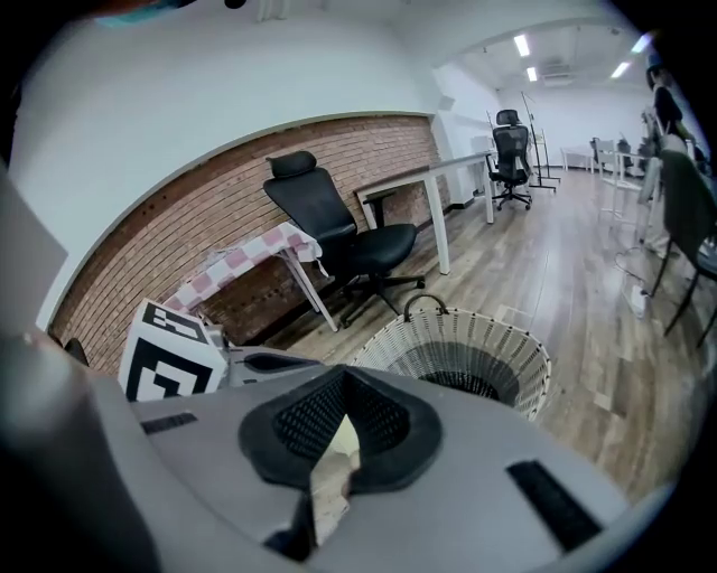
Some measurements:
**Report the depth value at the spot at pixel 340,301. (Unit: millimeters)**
1401 millimeters.

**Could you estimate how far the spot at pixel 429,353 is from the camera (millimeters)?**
Roughly 517 millimeters.

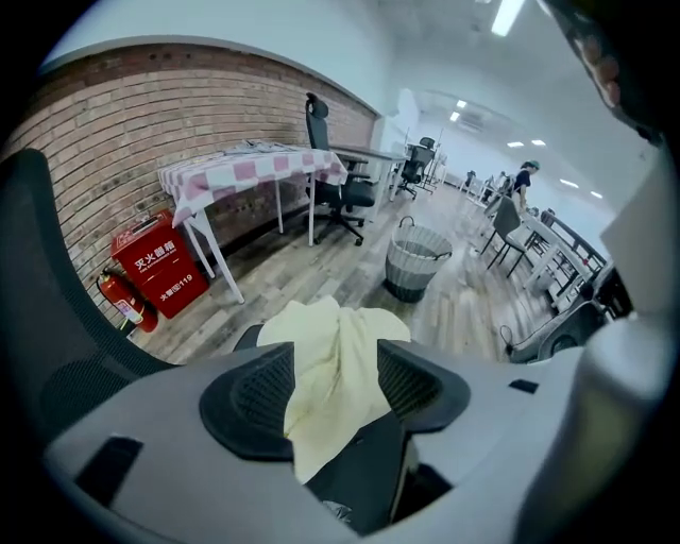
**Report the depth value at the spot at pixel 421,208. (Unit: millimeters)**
2545 millimeters.

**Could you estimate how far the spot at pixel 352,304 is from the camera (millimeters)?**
Roughly 977 millimeters.

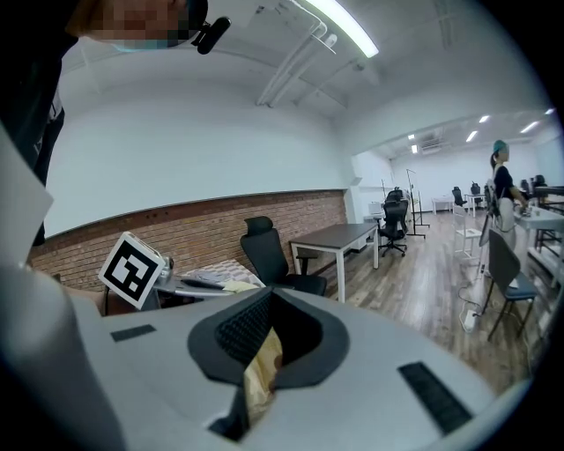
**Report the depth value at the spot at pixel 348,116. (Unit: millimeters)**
2033 millimeters.

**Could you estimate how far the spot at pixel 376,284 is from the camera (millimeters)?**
Roughly 1440 millimeters.

